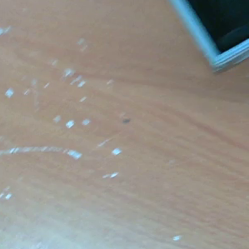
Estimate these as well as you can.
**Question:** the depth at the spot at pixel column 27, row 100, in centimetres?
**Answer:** 27.8 centimetres

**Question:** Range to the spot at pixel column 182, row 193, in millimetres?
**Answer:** 235 millimetres

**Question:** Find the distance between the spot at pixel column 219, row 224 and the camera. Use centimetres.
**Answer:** 22.6 centimetres

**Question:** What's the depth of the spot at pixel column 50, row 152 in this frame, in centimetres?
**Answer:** 26.7 centimetres

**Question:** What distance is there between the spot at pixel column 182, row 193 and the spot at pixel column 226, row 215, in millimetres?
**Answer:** 33 millimetres

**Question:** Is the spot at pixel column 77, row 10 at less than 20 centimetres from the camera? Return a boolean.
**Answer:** False

